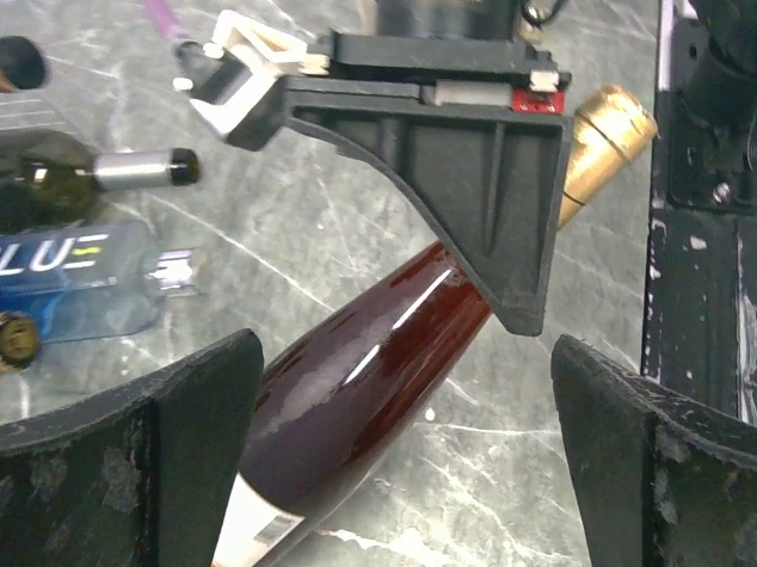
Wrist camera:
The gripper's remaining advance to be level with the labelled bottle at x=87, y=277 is 124 millimeters.
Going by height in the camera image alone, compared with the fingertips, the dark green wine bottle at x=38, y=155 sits higher.
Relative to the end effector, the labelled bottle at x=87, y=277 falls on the left.
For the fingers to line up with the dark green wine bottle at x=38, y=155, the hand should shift 284 millimeters left.
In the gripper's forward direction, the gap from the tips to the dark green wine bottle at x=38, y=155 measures 229 millimeters.
